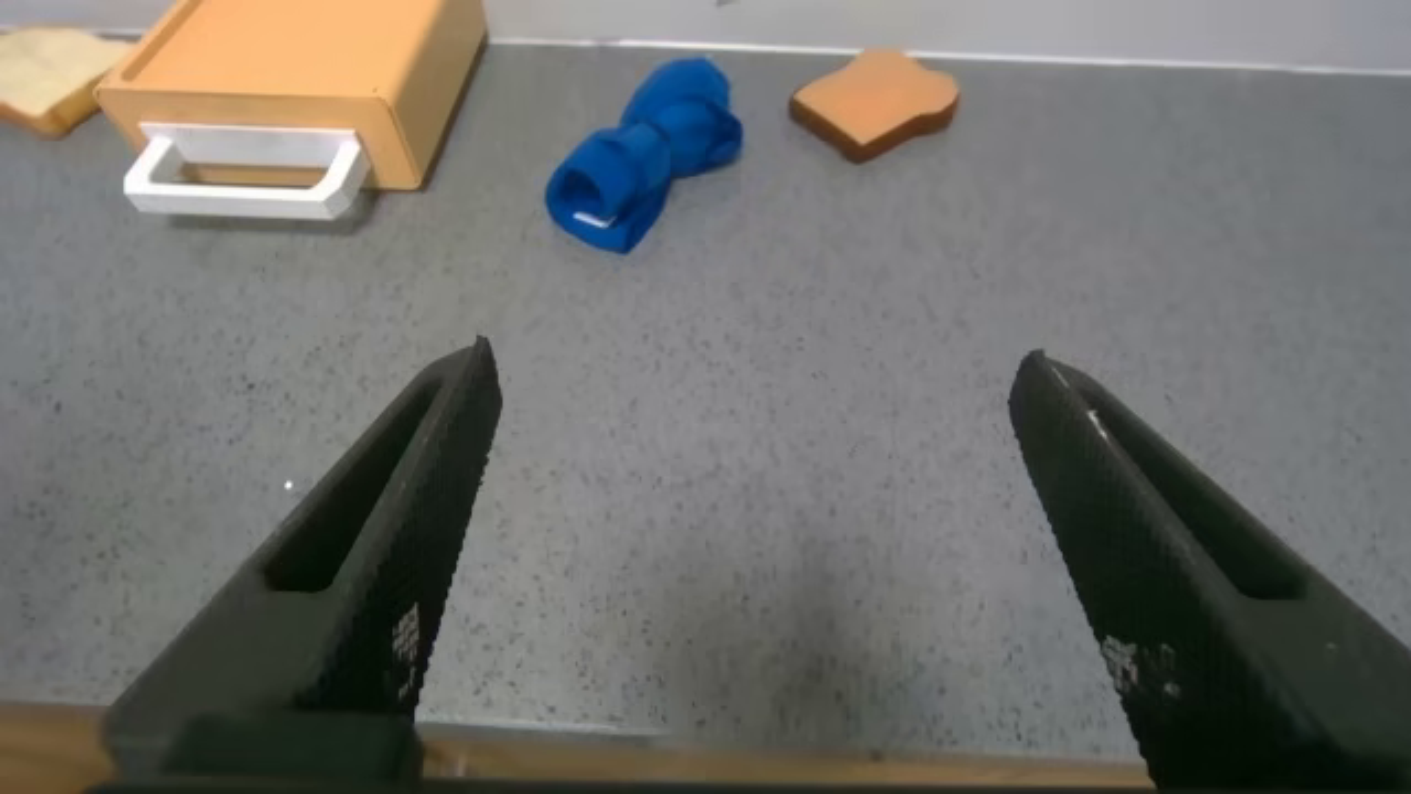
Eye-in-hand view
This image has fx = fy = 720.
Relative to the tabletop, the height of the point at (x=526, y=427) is 0.0 inches.
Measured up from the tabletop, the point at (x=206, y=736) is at 11.0 inches.
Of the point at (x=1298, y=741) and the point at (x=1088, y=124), the point at (x=1298, y=741) is higher.
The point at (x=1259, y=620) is 10.7 inches above the tabletop.
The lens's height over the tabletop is 13.6 inches.
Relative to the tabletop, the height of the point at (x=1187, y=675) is 10.4 inches.
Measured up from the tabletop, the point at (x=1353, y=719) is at 10.9 inches.
